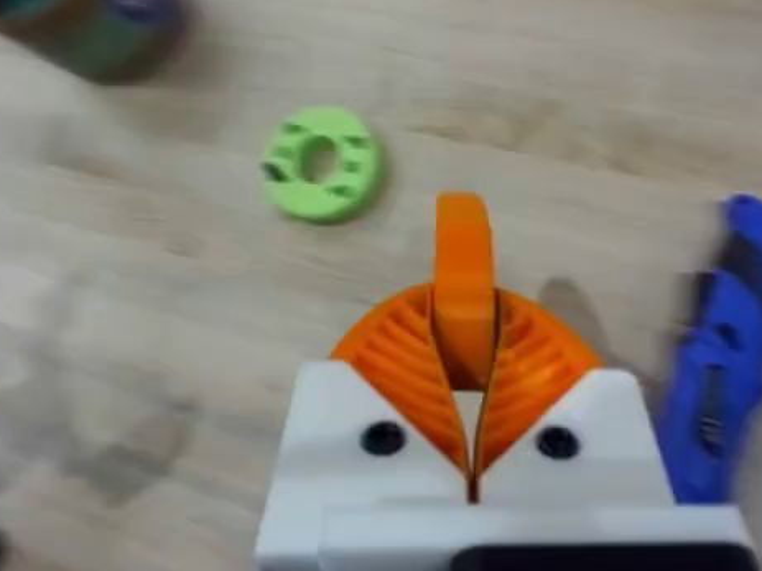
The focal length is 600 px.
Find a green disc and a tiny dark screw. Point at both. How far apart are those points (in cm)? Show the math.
Green disc: at (326, 199), depth ≈ 44.0 cm
Tiny dark screw: at (557, 440), depth ≈ 13.9 cm
Difference across the image ≈ 15.2 cm
Depth difference = 44.0 − 13.9 = 30.1 cm
Total distance = √(difference across the image² + depth difference²) = √(15.2² + 30.1²) = 33.7 cm
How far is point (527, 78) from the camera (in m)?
0.457
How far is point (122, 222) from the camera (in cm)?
49.2
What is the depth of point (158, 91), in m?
0.516
